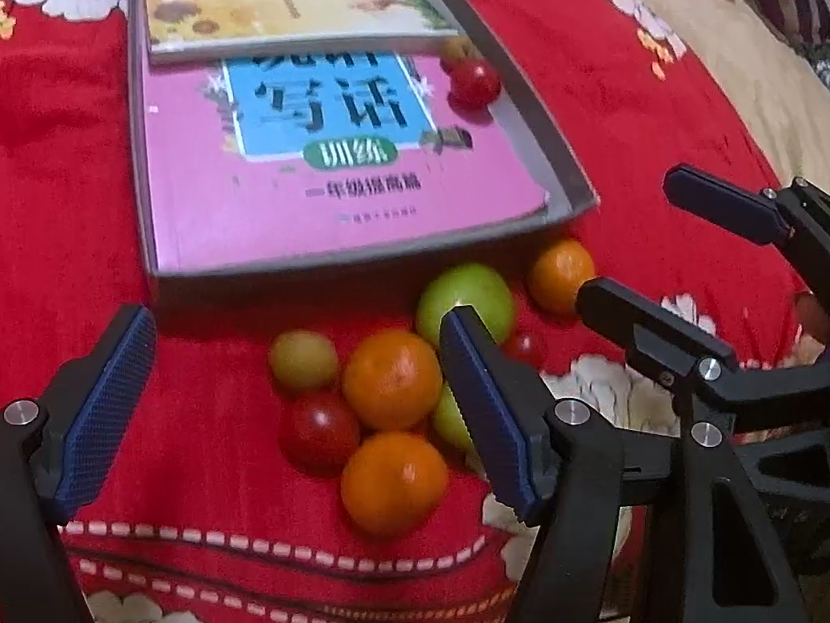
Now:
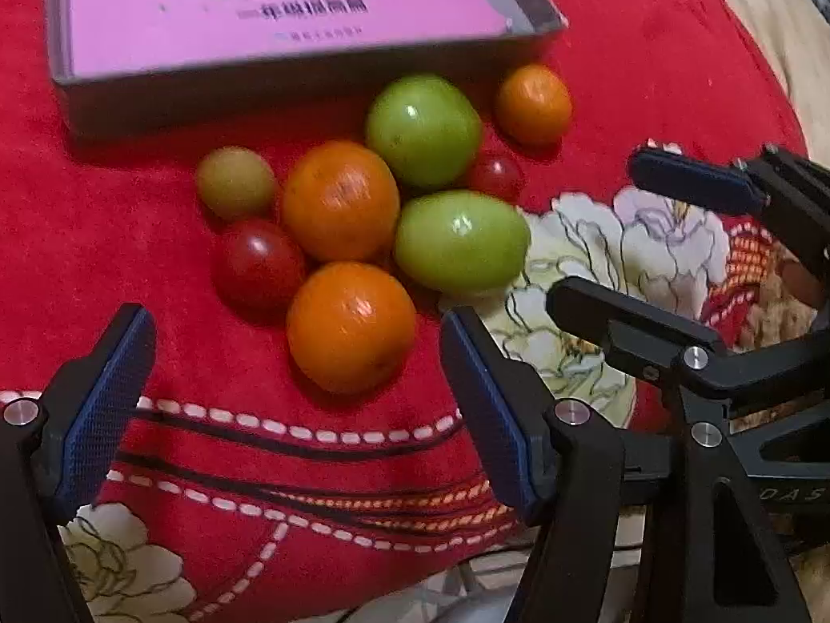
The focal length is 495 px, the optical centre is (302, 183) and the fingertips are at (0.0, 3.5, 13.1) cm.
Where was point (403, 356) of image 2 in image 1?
[434, 505]
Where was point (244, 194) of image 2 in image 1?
[312, 375]
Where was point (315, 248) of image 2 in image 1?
[369, 420]
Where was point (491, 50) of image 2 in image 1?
[530, 235]
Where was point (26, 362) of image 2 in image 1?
[115, 501]
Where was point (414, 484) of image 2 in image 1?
[433, 601]
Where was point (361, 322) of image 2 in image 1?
[404, 482]
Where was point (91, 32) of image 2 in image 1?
[170, 207]
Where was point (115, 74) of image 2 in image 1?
[203, 271]
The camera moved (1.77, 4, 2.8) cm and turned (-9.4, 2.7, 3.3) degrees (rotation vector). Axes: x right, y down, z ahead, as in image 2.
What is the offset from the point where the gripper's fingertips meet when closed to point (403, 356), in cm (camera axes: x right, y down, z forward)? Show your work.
Same point in image 1: (434, 505)
Lens distortion: too large to triangulate
Depth: about 15.0 cm
Right of the camera: about 3.3 cm
Down from the camera: about 5.6 cm
From the fingertips = (right, down, depth) - fingertips = (3.3, 5.6, 15.0) - (0.0, 3.5, 13.1) = (3.3, 2.1, 1.9) cm
Between the fingers? no
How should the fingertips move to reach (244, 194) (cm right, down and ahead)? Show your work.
Same point in image 1: (312, 375)
Lens distortion: too large to triangulate
Depth: about 16.5 cm
Right of the camera = (x - centre x) * depth / focal length = (244 - 302) * 16.5 / 495 = -1.9 cm
Down from the camera = (y - centre y) * depth / focal length = (194 - 183) * 16.5 / 495 = 0.4 cm
From the fingertips = (right, down, depth) - fingertips = (-1.9, 0.4, 16.5) - (0.0, 3.5, 13.1) = (-1.9, -3.1, 3.4) cm
Between the fingers? no
